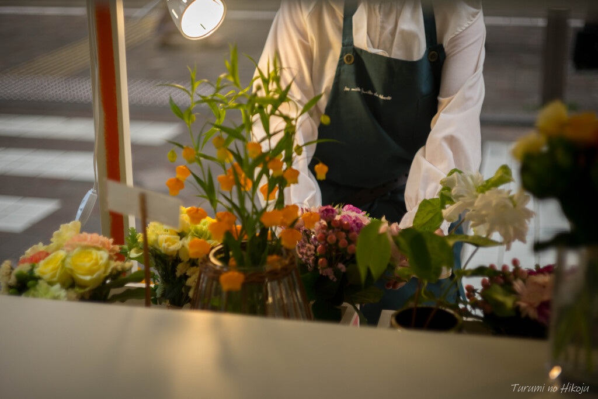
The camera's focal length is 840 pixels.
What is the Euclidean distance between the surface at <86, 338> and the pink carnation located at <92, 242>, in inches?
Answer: 19.3 in
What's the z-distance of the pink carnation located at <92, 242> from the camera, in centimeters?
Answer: 144.1 cm
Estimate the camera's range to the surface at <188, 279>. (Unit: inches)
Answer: 57.5 in
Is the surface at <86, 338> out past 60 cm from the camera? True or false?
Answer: True
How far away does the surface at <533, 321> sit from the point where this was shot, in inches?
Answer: 48.6 in
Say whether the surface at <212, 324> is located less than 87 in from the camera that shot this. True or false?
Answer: True
